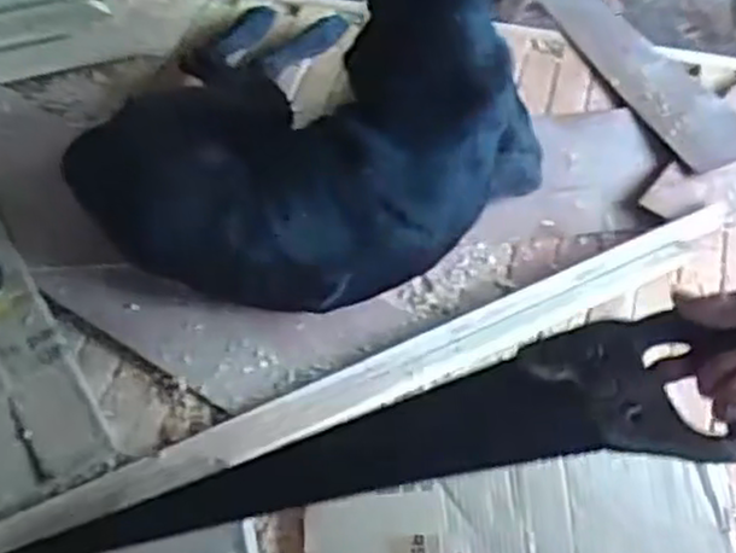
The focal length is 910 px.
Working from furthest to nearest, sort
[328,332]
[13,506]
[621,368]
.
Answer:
1. [328,332]
2. [13,506]
3. [621,368]

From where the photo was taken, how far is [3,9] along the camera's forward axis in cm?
127.6

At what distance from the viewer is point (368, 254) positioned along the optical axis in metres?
0.891

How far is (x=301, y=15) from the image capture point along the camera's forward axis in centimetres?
129.8

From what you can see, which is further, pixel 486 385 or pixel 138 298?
pixel 138 298

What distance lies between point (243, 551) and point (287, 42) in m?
0.732

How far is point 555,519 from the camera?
2.686 feet

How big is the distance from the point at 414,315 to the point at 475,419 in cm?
34.0

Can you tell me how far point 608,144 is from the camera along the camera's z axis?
1.107 metres

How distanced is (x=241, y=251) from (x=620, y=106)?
54.3 centimetres

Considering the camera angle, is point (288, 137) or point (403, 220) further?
point (288, 137)

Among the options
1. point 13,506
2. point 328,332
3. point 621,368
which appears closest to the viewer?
point 621,368

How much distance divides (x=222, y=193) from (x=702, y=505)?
0.547m

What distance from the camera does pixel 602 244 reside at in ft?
3.375

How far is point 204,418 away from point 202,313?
0.398 feet

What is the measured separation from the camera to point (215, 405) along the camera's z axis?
0.914m

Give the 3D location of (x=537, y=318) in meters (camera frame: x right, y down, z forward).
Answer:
(0.176, 0.043, 0.935)

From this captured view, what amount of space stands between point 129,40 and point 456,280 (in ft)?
1.932

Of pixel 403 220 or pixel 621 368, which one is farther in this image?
pixel 403 220

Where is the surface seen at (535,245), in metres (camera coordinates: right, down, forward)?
(0.189, -0.034, 1.020)

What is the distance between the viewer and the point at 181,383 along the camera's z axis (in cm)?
93.0

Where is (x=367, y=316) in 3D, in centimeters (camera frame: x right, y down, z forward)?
(0.0, 4.3, 96.7)

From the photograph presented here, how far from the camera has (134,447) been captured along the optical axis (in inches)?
35.10
